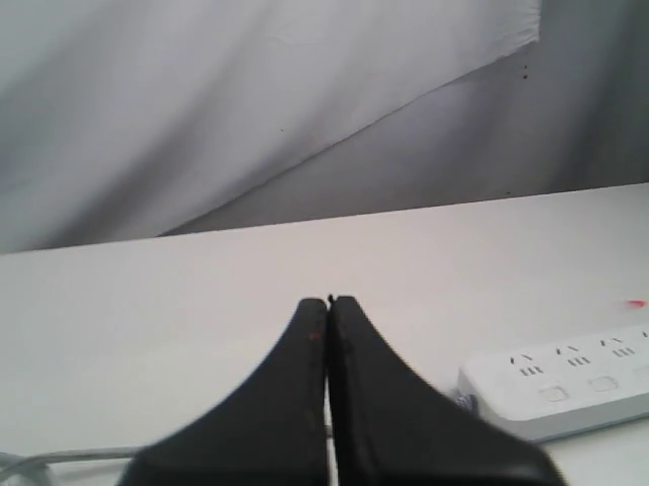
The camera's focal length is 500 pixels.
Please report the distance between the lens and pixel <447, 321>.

Pixel <447, 321> appears at a camera distance of 48.9cm.

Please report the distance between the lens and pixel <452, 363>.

Pixel <452, 363> appears at a camera distance of 43.3cm.

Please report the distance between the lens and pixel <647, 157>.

Pixel <647, 157> appears at a camera distance of 107.5cm.

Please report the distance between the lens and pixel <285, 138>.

Pixel <285, 138> appears at a camera distance of 82.6cm.

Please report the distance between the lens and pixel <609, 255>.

Pixel <609, 255> appears at a camera distance of 60.8cm.

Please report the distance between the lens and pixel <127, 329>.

Pixel <127, 329> appears at a camera distance of 48.5cm.

